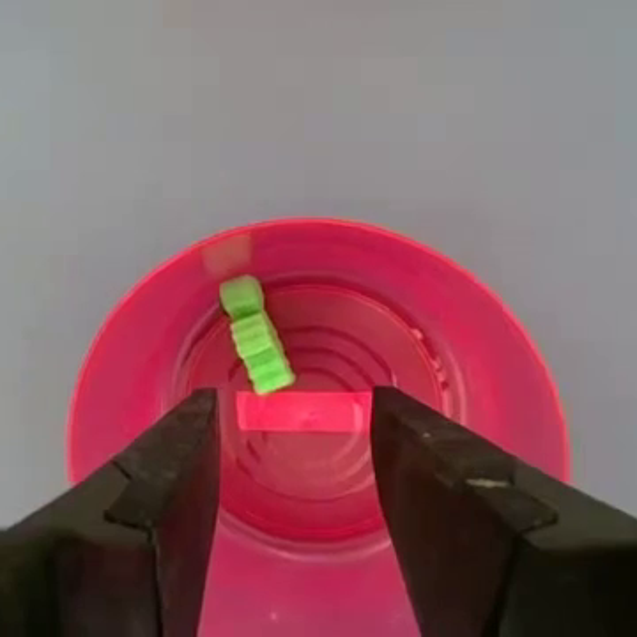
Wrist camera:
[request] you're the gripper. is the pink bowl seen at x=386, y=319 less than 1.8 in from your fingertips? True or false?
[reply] false
